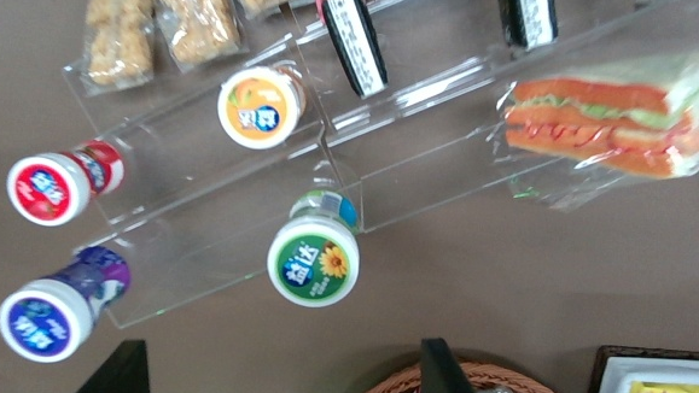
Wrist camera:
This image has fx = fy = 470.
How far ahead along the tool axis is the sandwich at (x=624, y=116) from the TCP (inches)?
3.7 in
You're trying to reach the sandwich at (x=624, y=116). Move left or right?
right
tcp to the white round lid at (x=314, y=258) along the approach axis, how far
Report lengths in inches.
4.8 in
